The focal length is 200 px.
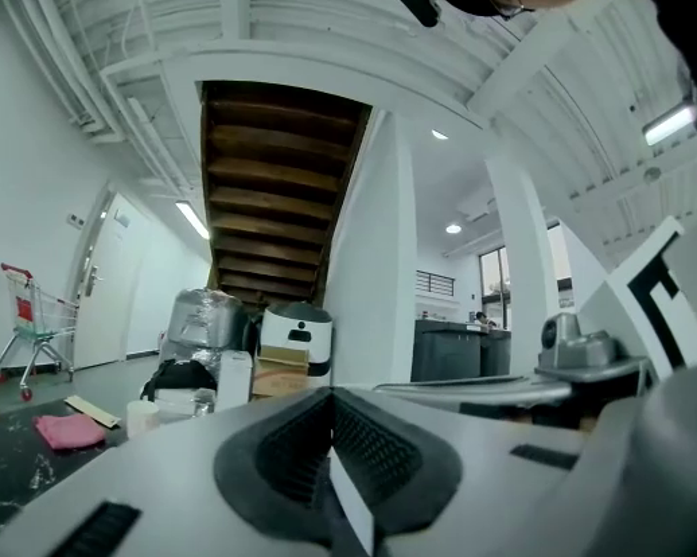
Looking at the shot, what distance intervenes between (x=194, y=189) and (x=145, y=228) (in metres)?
0.93

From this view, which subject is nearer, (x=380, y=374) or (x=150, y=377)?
(x=380, y=374)

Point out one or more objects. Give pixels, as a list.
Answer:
- pink towel (69, 429)

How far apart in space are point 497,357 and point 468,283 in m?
6.49

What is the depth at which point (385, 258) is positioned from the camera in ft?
3.38

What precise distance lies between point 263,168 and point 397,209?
4.096 feet

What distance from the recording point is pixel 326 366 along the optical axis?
1374mm

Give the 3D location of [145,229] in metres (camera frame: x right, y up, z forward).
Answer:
(-2.822, 0.740, 2.053)

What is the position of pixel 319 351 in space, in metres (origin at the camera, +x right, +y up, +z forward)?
(-0.199, -0.516, 1.360)

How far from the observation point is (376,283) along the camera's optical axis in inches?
43.20

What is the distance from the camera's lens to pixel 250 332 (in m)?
2.04

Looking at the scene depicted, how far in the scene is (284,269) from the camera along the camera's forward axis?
231.6 cm

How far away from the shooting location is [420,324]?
3.375ft

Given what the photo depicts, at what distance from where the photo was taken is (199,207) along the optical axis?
8.814 ft

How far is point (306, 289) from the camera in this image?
8.333 feet

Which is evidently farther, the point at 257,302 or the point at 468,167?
the point at 468,167

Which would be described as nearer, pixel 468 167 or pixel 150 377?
pixel 150 377

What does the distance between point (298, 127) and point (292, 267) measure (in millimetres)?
1475
